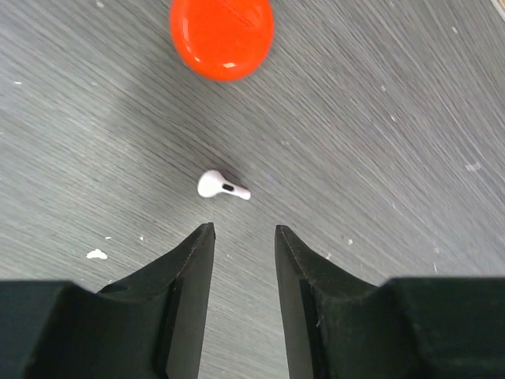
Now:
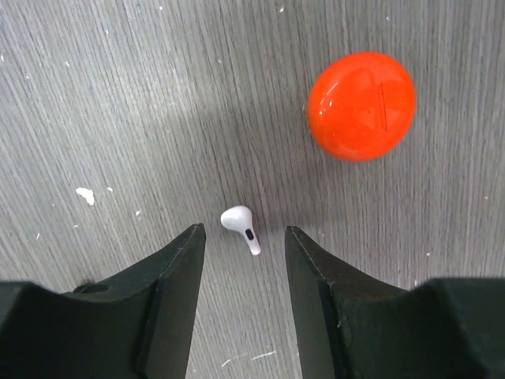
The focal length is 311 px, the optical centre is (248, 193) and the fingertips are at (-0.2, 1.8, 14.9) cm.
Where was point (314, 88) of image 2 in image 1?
[176, 42]
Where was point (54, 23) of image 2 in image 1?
out of view
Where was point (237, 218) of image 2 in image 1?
[210, 184]
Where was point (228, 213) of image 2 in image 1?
[201, 185]
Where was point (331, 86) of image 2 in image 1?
[185, 29]
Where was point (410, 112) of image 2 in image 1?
out of view
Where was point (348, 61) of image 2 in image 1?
out of view
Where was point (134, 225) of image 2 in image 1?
[147, 248]
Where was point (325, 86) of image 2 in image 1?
[181, 33]
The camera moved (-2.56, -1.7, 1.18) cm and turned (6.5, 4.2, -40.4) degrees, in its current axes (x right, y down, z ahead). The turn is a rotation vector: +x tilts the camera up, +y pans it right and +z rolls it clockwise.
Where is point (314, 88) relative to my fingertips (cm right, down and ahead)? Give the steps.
Match in image 1: (176, 42)
Lens distortion: small
Corrected for the turn = (176, 42) rotated by (-6.5, -4.2, 40.4) degrees = (257, 63)
Parallax in x = 257 − 314 = -57 px
Pixels from centre = 257 − 248 = 9 px
Depth = (focal length × move right − pixels from centre × move ahead) ÷ parallax = (311 × (-2.56) − 9 × 1.18) ÷ (-57) = (-796.16 − 10.62) ÷ (-57) = -806.78 ÷ (-57) = 14.2 cm
Right of the camera = (x − centre x) × depth ÷ focal length = (314 − 248) × 14.2 ÷ 311 = 3.0 cm
Down from the camera = (y − centre y) × depth ÷ focal length = (88 − 193) × 14.2 ÷ 311 = -4.8 cm
Offset = (right, down, depth) − fingertips = (3.0, -4.8, 14.2) − (-0.2, 1.8, 14.9) = (3.2, -6.6, -0.7) cm
Between the fingers? no
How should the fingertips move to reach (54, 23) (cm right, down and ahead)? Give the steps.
Match in image 1: out of view, so can't triangulate
Estimated depth ≈ 13.2 cm
Right of the camera = (x − centre x) × depth ÷ focal length = (54 − 248) × 13.2 ÷ 311 = -8.2 cm
Down from the camera = (y − centre y) × depth ÷ focal length = (23 − 193) × 13.2 ÷ 311 = -7.2 cm
Offset = (right, down, depth) − fingertips = (-8.2, -7.2, 13.2) − (-0.2, 1.8, 14.9) = (-8.0, -9.0, -1.7) cm
Between the fingers? no
